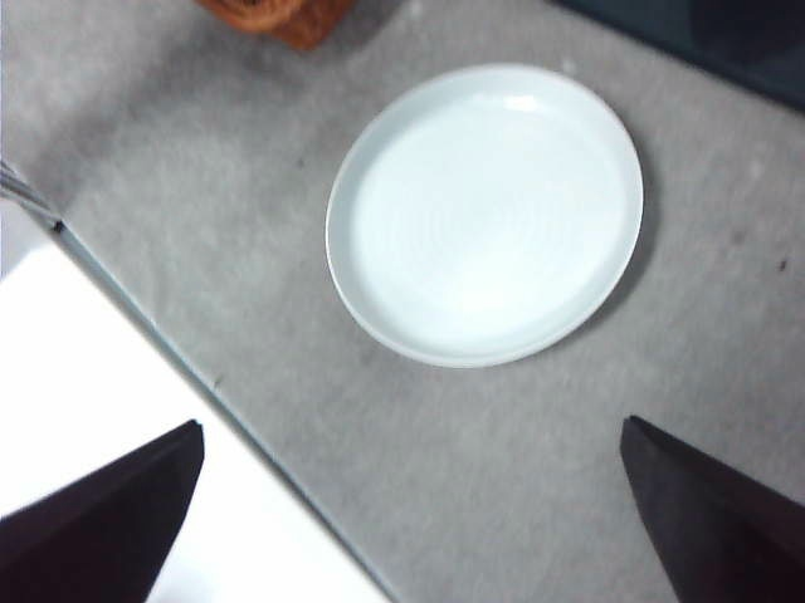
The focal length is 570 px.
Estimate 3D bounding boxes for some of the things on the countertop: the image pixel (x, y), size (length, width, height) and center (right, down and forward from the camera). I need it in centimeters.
1. white plate: [487, 212], [18.4, 18.0, 1.7], [4.3, -5.3, 33.8] cm

